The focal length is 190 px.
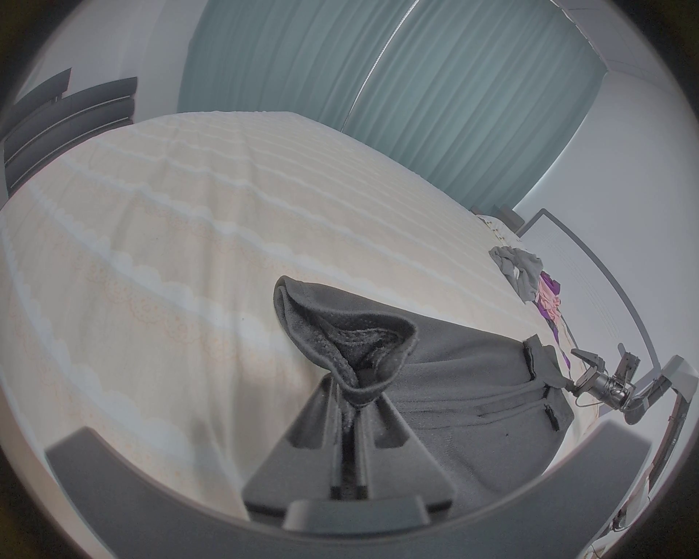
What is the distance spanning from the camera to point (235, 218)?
15.5 cm

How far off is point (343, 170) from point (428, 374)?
0.421 meters

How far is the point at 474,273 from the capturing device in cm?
35.7

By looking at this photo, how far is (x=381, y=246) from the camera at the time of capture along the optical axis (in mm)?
244

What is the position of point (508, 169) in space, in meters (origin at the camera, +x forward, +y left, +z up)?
(1.195, -1.395, 0.966)

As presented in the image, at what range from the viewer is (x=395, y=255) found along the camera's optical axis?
245mm

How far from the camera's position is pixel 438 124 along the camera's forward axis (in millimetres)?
1066

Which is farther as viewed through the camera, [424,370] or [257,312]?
[424,370]

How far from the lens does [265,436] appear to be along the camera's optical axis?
73 millimetres

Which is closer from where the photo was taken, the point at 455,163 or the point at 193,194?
the point at 193,194

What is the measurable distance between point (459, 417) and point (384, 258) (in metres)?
0.184

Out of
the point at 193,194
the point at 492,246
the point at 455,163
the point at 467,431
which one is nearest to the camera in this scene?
the point at 467,431

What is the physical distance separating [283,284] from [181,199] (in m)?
0.143

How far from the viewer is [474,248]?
19.76 inches

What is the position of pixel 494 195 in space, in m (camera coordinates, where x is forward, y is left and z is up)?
(1.411, -1.365, 0.792)

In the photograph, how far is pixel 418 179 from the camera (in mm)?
897

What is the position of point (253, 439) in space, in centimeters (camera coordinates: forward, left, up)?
(6.9, 4.7, -7.8)

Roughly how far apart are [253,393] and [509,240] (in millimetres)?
1426

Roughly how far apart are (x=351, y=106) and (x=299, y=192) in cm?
139.0

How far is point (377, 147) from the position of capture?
1.256 meters

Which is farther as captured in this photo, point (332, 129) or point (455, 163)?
point (455, 163)

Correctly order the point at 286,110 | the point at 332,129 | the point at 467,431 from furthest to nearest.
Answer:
the point at 286,110 → the point at 332,129 → the point at 467,431

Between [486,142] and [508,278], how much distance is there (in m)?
1.363
